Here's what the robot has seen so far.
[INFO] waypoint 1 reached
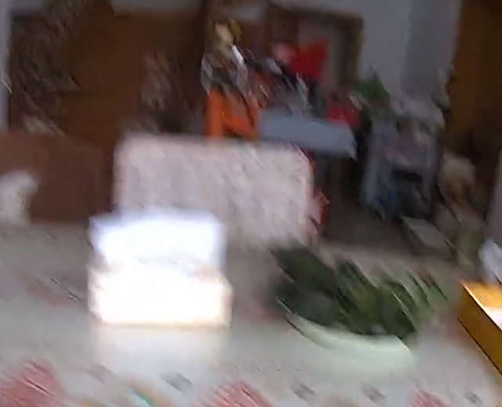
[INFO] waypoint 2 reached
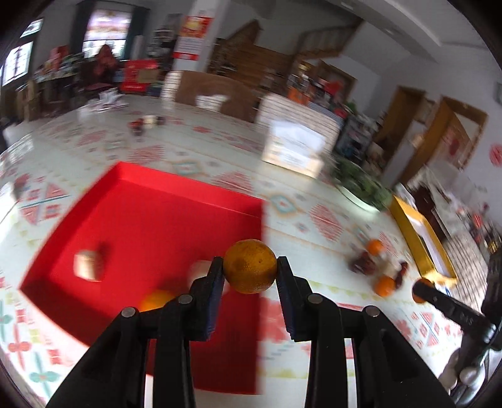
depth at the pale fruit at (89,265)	12.5 centimetres
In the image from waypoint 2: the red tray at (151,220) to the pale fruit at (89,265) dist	10.4 centimetres
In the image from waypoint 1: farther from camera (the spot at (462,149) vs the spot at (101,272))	the spot at (462,149)
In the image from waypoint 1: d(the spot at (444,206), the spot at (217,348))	353.5 centimetres
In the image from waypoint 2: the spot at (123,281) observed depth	15.2 centimetres
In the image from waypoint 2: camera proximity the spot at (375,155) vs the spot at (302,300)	the spot at (302,300)
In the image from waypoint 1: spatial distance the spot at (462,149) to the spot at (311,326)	376.1 centimetres
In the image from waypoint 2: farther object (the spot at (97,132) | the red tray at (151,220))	the spot at (97,132)
